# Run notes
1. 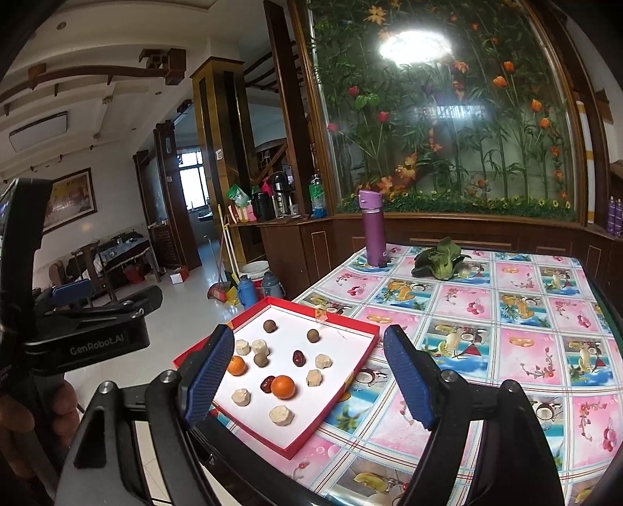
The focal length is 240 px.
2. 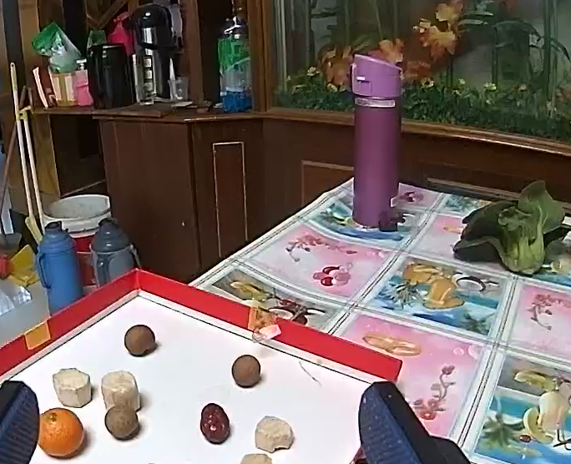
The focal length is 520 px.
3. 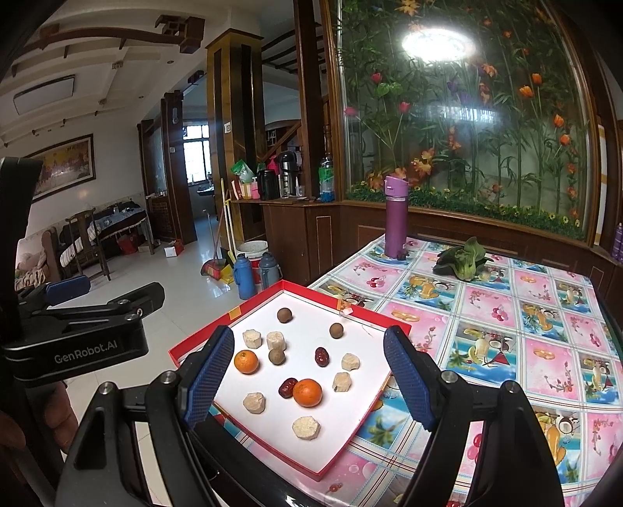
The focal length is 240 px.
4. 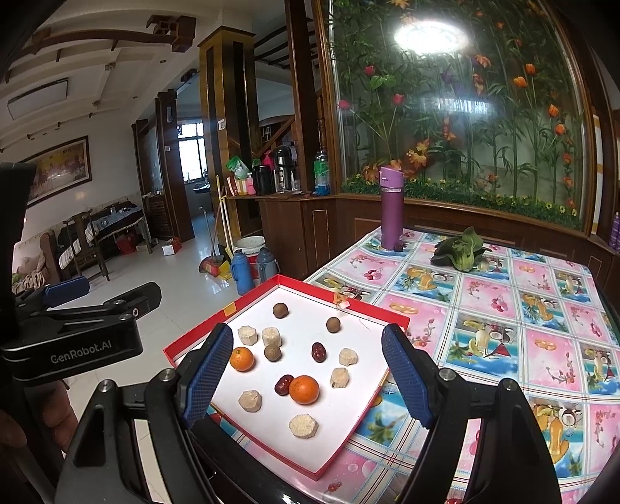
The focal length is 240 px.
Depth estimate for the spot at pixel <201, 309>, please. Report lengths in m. approximately 1.667 m
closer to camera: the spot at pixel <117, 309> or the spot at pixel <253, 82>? the spot at pixel <117, 309>
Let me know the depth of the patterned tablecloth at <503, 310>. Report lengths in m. approximately 0.320 m
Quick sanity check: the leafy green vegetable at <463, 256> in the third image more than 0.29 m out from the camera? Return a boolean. true
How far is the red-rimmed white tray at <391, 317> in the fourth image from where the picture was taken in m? approximately 0.332 m
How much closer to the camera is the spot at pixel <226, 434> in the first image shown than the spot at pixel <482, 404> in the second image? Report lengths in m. 0.117 m
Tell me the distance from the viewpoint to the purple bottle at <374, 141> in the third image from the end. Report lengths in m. approximately 0.627 m
